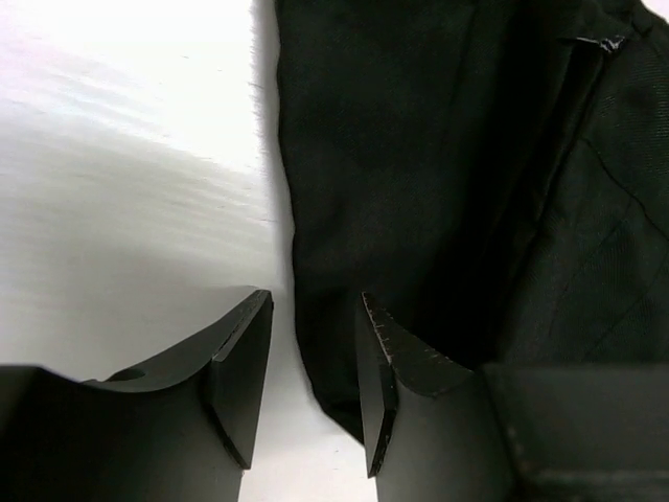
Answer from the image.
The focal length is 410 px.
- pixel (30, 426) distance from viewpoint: 0.036 meters
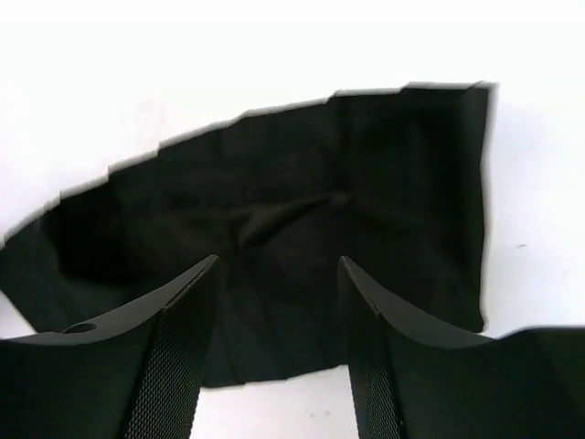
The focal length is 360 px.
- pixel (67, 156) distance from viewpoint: 0.356 meters
